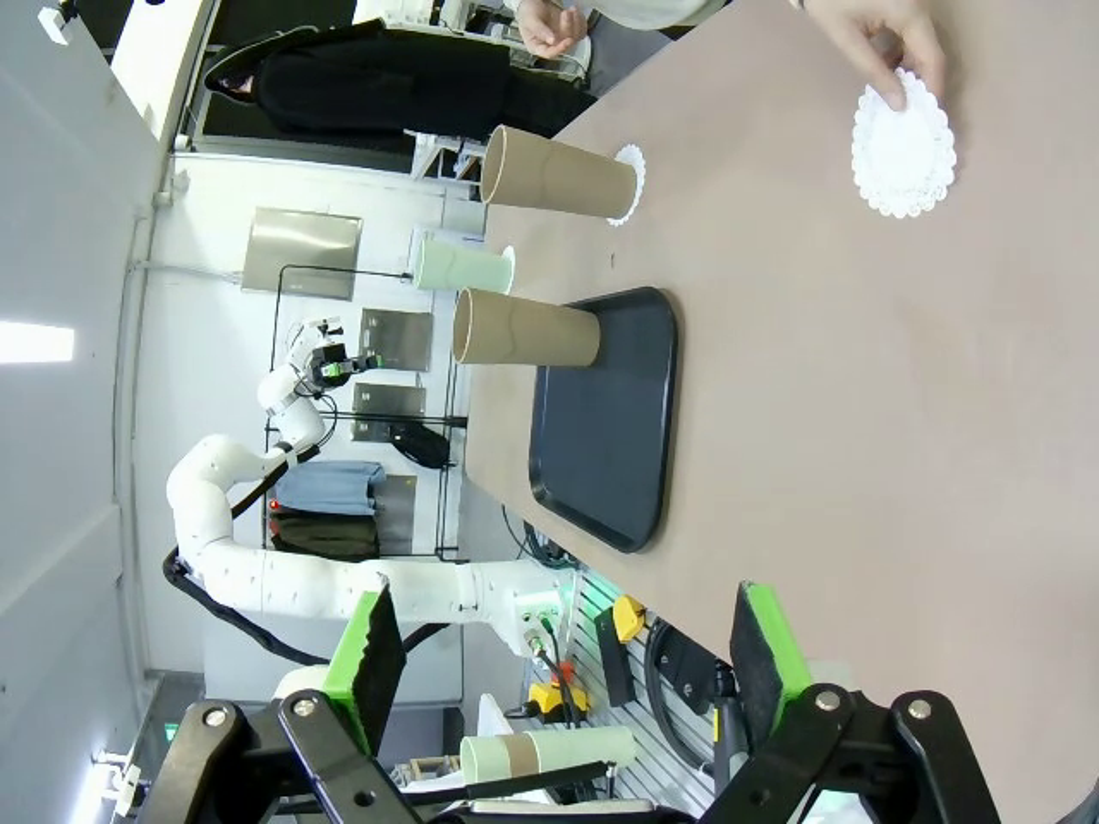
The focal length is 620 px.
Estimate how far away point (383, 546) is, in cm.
444.9
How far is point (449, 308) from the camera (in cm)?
444.6
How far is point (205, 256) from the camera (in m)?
3.807
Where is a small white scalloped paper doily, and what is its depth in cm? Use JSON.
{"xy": [902, 150], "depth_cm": 32.4}
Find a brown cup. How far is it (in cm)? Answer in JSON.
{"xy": [498, 327], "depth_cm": 65.0}
